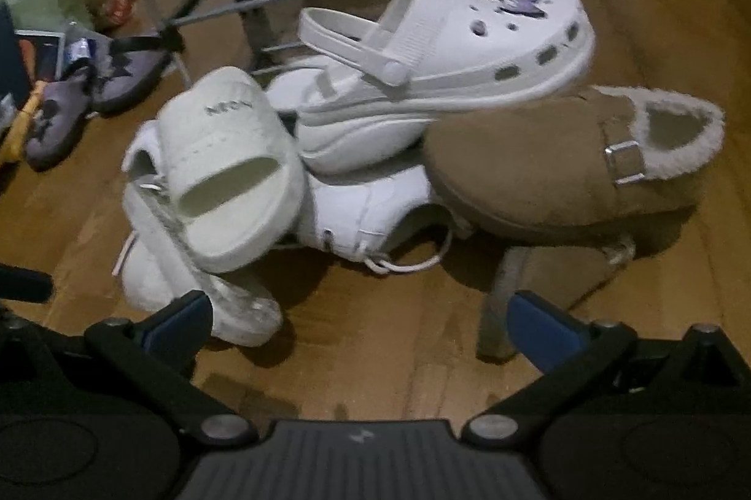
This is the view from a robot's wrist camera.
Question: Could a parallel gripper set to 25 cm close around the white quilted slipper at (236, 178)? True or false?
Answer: true

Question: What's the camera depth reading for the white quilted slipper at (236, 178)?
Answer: 35.9 cm

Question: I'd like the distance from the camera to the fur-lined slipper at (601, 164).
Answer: 26.7 cm

